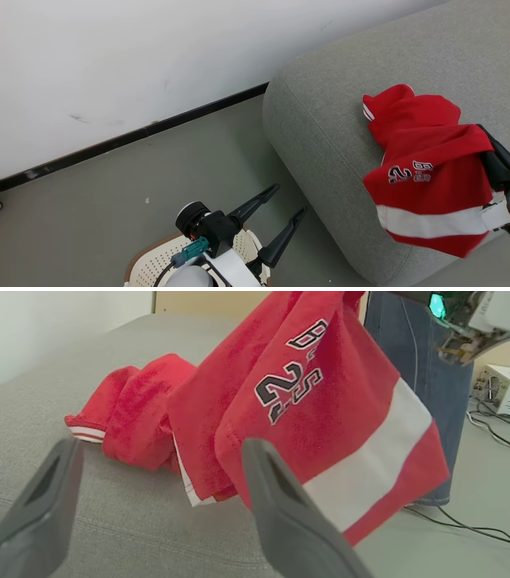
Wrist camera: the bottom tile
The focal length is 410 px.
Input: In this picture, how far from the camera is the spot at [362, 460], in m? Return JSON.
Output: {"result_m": 0.241}
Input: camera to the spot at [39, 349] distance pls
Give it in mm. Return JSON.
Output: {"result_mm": 987}
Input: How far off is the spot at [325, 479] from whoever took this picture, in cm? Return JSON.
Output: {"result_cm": 23.8}
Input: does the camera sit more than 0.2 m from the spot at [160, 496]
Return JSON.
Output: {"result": true}
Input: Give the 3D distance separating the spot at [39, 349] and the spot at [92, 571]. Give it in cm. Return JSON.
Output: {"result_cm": 82.2}
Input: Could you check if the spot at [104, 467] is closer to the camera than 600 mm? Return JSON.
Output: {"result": true}
